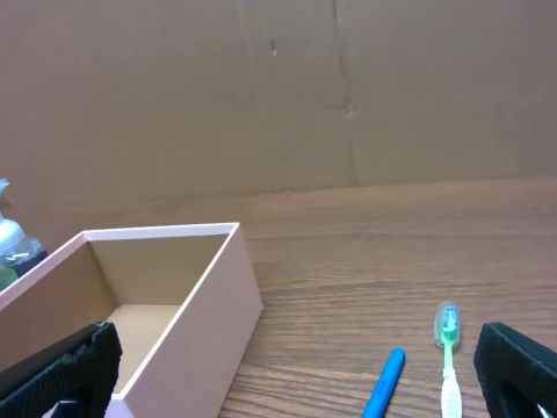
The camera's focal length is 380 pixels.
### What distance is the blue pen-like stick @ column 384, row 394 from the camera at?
26.9 cm or so.

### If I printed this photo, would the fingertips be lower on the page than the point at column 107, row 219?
Yes.

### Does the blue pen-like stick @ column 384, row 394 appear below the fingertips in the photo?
Yes.

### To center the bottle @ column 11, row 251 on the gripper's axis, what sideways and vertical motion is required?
The gripper should go 29.7 cm to the left and 13.3 cm down.

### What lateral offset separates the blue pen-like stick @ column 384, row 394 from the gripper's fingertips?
It's 6.6 cm to the right.

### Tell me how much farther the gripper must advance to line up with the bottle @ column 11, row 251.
It's 26.3 cm.

